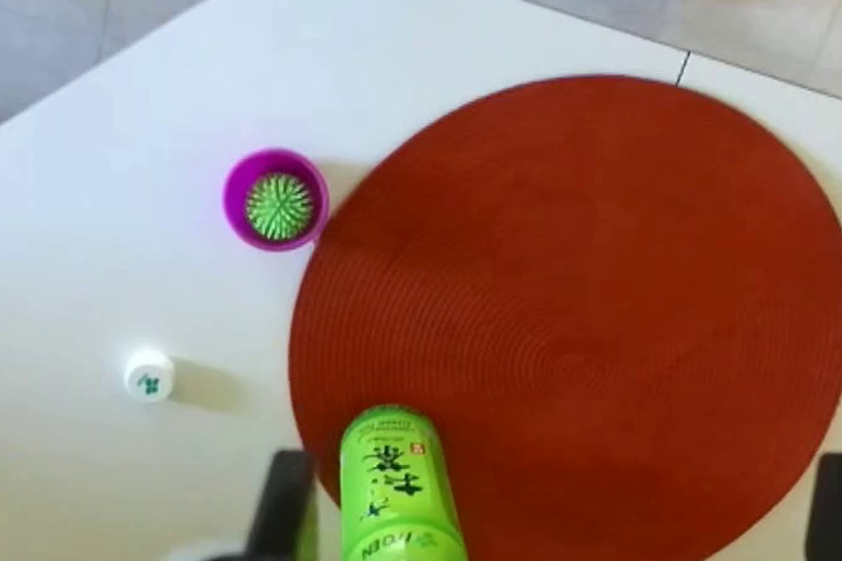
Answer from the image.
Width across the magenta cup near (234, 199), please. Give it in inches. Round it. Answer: 2
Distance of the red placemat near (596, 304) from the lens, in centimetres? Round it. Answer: 58
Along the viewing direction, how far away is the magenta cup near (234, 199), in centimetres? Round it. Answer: 52
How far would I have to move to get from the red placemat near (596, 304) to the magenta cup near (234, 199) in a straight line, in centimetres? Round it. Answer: 23
